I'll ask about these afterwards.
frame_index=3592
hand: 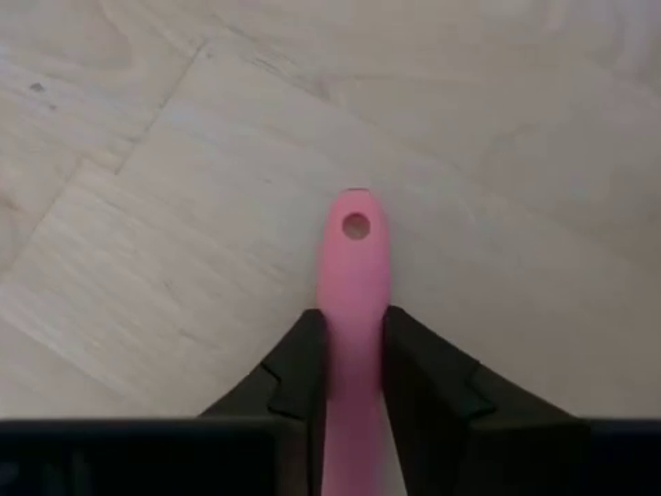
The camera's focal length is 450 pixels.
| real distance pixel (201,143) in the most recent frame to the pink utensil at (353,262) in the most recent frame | 5.1 cm. |
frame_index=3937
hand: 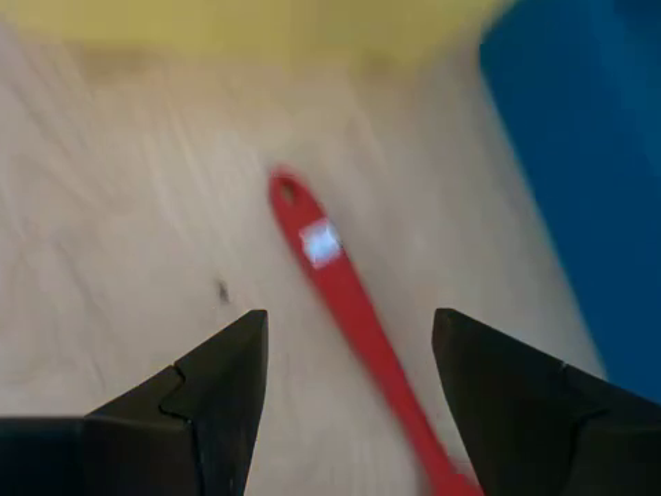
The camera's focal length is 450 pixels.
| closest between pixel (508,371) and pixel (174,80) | Pixel (508,371). |
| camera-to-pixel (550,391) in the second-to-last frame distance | 10.8 cm. |
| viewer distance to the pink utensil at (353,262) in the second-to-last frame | 10.3 cm. |
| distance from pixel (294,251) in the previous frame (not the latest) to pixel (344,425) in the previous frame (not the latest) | 4.2 cm. |
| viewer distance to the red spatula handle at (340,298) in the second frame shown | 17.6 cm. |
